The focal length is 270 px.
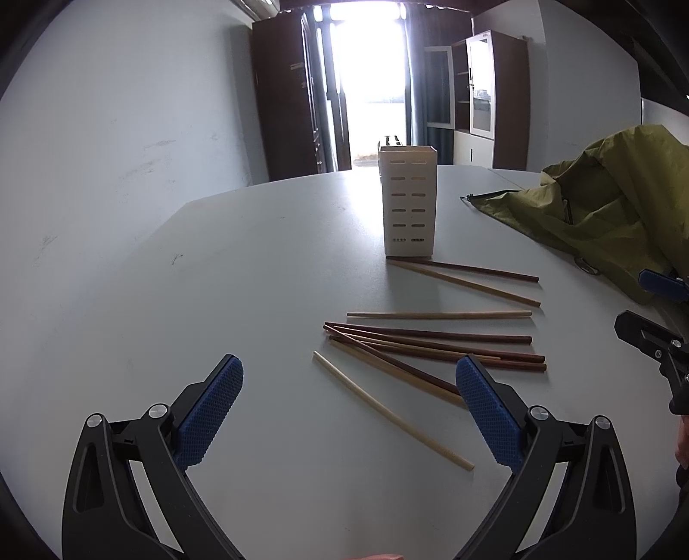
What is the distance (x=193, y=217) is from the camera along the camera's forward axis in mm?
717

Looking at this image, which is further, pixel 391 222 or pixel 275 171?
pixel 275 171

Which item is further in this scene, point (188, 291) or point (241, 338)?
point (188, 291)

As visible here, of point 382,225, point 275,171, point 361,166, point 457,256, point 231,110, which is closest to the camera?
point 457,256

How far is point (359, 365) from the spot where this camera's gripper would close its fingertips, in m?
0.12

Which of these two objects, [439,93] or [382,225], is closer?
[382,225]

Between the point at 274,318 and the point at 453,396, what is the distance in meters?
0.22

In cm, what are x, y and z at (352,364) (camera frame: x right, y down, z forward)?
(0.6, 7.4, 25.0)

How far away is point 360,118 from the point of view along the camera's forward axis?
2.75 metres

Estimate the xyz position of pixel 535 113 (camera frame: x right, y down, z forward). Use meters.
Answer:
(1.633, -1.498, 1.462)

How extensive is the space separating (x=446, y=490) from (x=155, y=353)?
0.37 m

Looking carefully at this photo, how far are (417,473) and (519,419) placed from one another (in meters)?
0.14

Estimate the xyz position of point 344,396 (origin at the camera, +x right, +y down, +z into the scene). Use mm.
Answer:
(-2, 97, 222)

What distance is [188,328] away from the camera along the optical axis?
32.0 centimetres

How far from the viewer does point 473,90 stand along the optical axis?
5.791 feet

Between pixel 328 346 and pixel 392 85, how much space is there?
3328 mm

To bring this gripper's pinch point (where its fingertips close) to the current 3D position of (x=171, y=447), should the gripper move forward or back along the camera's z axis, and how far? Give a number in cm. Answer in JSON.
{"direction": "back", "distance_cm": 7.5}

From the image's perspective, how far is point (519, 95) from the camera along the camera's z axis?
1.44 meters

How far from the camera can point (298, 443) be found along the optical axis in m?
0.19

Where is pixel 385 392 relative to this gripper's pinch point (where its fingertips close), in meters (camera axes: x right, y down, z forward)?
(0.035, 0.058, 0.090)

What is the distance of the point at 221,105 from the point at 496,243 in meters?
1.65

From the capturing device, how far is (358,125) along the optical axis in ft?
9.23

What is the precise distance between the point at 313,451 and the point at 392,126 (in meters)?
3.41

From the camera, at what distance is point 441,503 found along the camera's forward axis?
5.24 inches

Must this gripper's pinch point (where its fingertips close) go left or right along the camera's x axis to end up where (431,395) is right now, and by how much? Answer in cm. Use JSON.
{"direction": "right", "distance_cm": 7.5}

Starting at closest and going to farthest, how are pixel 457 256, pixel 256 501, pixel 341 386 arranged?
pixel 256 501 → pixel 341 386 → pixel 457 256

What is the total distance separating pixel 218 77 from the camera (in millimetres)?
1076
